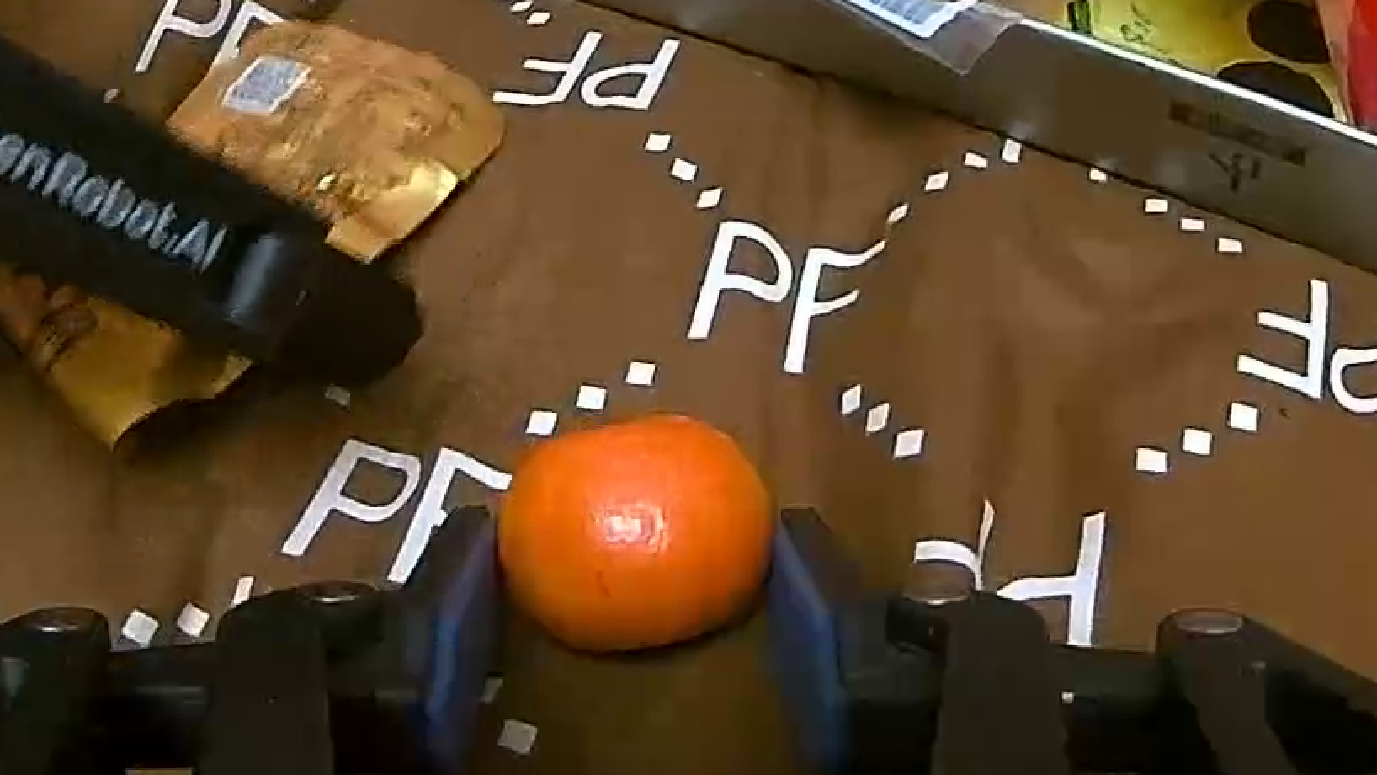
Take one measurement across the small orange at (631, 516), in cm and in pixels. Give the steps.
Physical size ≈ 2.5 cm
Edges: (610, 425), (661, 643)
Size in pixels = √((661 − 610)² + (643 − 425)²) = 224 px
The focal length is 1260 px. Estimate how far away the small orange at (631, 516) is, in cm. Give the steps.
Depth = focal length × physical size / size in pixels = 1260 × 2.5 / 224 = 14.1 cm
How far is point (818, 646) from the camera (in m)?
0.10
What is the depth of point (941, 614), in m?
0.10
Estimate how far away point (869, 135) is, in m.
0.23
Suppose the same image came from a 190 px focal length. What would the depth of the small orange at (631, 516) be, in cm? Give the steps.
Depth = focal length × physical size / size in pixels = 190 × 2.5 / 224 = 2.1 cm
